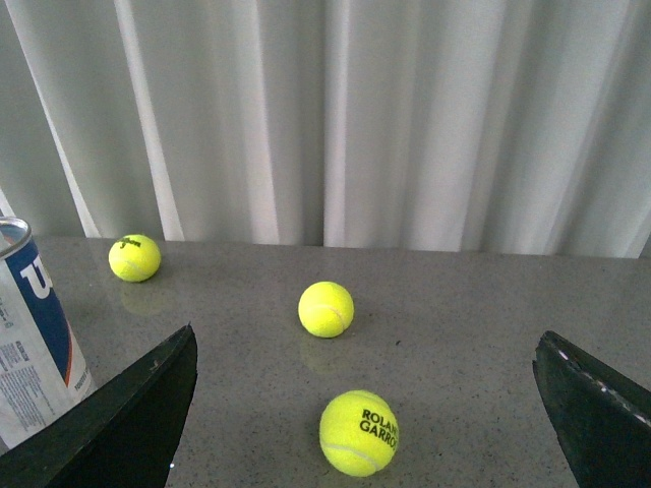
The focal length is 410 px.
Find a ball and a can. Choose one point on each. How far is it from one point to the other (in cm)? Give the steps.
Ball: at (358, 429), depth: about 32.1 cm
Can: at (46, 378), depth: about 29.7 cm
Difference across the image: about 23.8 cm
Depth difference = 32.1 - 29.7 = 2.4 cm
Total distance = sqrt(difference across the image^2 + depth difference^2) = sqrt(23.8^2 + 2.4^2) = 23.9 cm
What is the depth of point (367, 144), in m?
0.612
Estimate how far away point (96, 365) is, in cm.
46.0
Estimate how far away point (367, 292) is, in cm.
59.6
